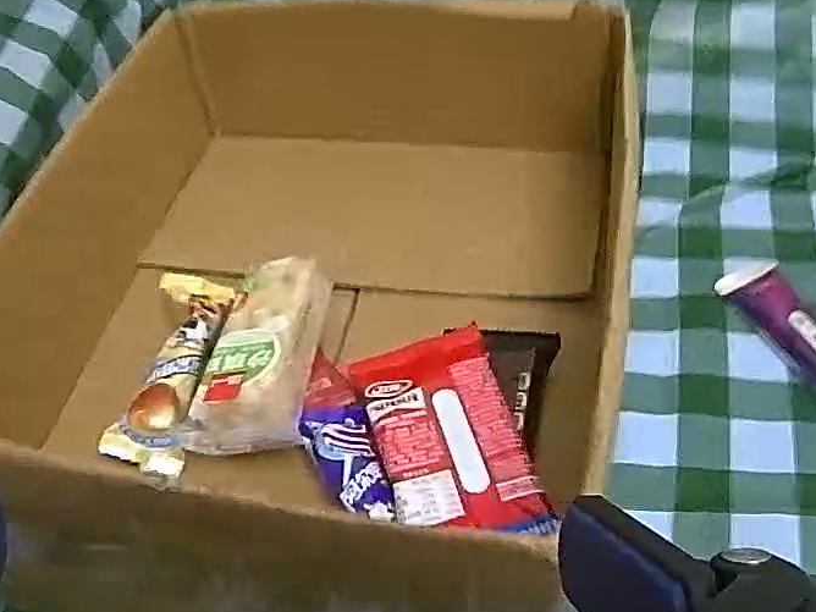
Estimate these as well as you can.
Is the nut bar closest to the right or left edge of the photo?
left
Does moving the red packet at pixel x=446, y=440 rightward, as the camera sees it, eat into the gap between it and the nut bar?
no
